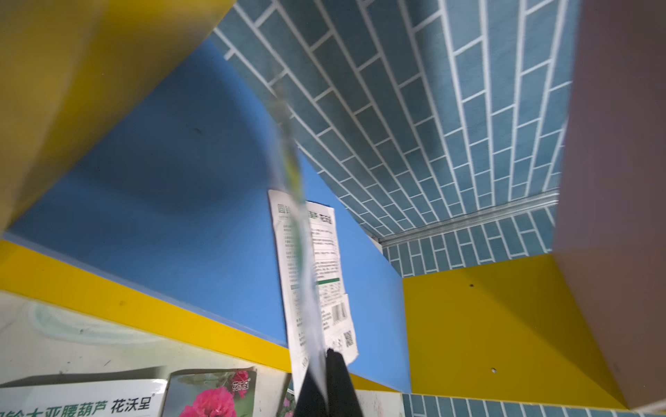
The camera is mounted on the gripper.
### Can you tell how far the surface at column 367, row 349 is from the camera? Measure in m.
0.309

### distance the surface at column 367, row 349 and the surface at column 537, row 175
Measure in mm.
639

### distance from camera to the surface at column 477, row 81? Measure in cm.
37.4

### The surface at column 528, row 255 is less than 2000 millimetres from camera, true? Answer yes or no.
yes

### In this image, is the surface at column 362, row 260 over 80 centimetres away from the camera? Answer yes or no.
no

